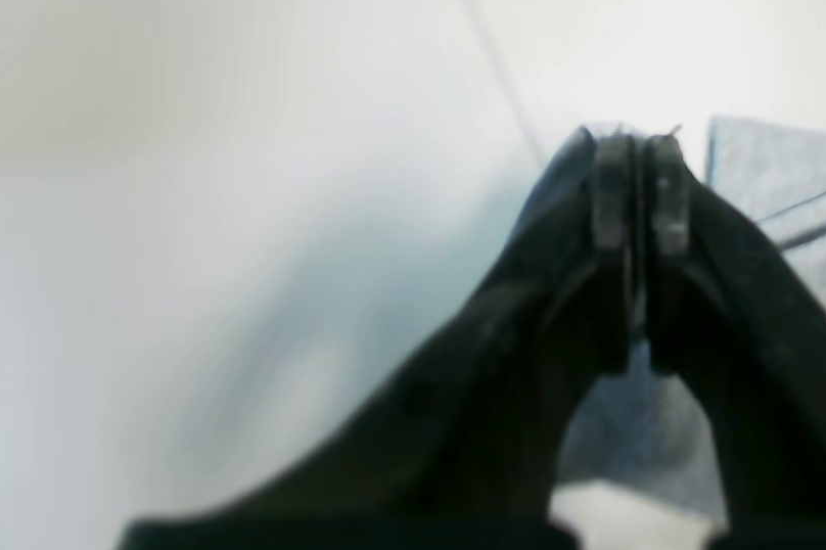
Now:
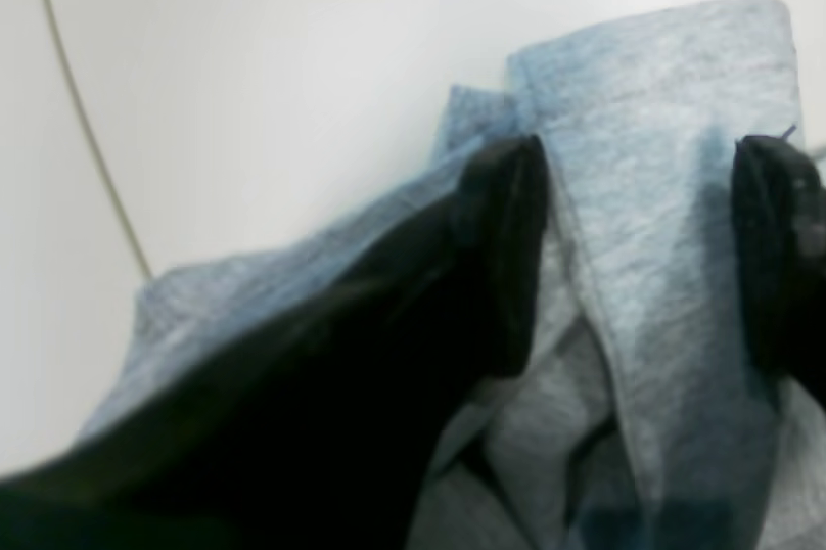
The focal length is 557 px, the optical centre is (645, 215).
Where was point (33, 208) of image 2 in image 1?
[507, 184]
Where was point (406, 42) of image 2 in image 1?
[668, 88]
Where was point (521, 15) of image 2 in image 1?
[725, 68]
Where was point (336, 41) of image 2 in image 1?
[634, 90]
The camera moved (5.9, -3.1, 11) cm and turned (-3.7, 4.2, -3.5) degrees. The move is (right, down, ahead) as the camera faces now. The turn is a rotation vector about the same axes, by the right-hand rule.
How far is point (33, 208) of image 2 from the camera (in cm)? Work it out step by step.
Same point in image 1: (507, 184)
Lens distortion: too large to triangulate
Depth by eye ≈ 11.7 cm
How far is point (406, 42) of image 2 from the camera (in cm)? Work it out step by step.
Same point in image 1: (668, 88)
Lens distortion: small
Without the rotation = (668, 88) rotated by (3.7, -4.2, 3.5) degrees = (636, 50)
Shift in x = 636 - 406 = 230 px
Pixels from centre = 636 - 645 = -9 px
Depth = (focal length · move right - pixels from centre · move ahead) / shift = (557 · 5.9 - (-9) · 11) / 230 = (3286.3 - (-99)) / 230 = 3385.3 / 230 = 14.7 cm
